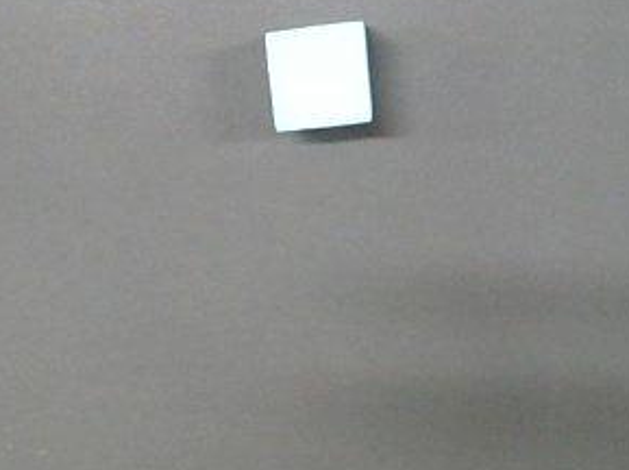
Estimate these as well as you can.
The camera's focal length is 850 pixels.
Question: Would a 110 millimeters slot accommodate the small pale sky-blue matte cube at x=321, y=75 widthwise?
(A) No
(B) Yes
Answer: B

